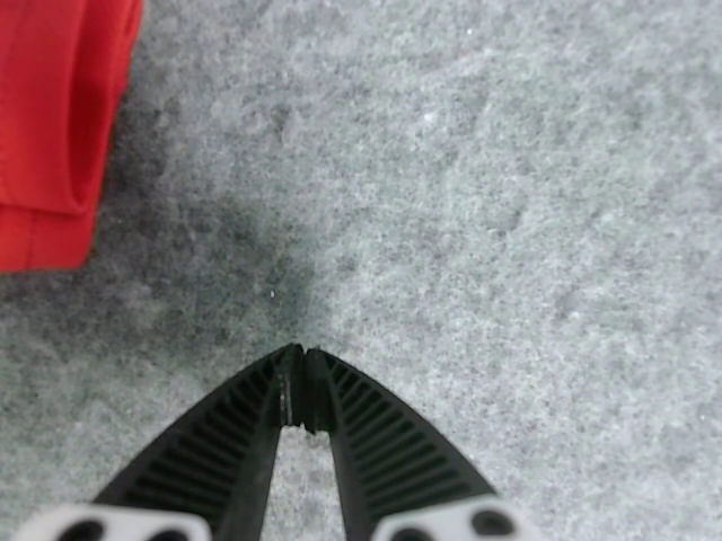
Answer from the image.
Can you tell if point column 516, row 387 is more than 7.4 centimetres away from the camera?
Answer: yes
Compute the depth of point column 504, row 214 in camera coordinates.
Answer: 13.3 centimetres
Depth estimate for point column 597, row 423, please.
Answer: 13.8 centimetres
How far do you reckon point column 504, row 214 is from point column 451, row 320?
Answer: 3.1 centimetres
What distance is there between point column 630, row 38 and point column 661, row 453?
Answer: 10.9 centimetres
